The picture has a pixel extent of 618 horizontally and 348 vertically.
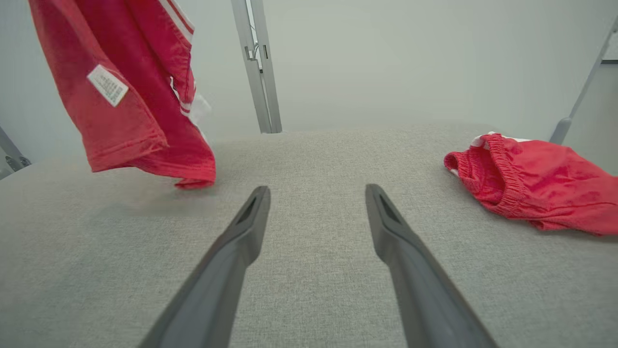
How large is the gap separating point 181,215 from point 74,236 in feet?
0.436

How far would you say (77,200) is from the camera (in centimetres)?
33.8

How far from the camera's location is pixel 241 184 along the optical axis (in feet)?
1.097

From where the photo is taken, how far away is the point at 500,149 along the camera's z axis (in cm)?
27.9

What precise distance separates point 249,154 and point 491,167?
1.142 feet

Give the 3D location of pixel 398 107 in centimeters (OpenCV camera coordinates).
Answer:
(28.4, -21.1, 75.1)

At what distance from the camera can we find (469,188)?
0.275 metres

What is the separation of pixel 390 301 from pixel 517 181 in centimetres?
18.9

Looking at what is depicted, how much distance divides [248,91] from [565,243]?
0.745m

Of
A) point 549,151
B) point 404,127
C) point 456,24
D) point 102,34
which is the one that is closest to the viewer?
point 102,34

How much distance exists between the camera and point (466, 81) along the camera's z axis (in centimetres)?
70.3

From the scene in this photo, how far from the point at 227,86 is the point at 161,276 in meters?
0.624

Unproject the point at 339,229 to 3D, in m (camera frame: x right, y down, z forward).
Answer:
(0.033, 0.061, 0.259)

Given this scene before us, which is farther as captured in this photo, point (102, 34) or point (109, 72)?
point (102, 34)

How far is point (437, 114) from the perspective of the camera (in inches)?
29.93

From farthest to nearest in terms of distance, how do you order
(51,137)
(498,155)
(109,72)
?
(51,137)
(498,155)
(109,72)

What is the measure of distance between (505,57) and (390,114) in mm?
352

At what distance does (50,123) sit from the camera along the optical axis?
0.798 m

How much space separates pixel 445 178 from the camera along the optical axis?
320 millimetres

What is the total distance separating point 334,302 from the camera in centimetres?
20.2

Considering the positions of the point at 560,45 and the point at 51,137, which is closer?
the point at 560,45

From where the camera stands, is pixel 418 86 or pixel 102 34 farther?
pixel 418 86

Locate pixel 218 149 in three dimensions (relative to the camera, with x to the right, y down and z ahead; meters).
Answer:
(-0.164, -0.044, 0.438)
